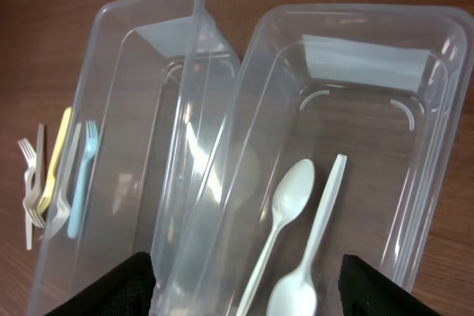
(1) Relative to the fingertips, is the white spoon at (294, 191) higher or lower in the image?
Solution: higher
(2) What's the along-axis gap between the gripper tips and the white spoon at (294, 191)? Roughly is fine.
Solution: 6 in
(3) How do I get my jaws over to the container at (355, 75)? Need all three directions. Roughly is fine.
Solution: right: 4 in, up: 1 in and forward: 7 in
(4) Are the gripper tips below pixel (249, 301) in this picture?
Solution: no
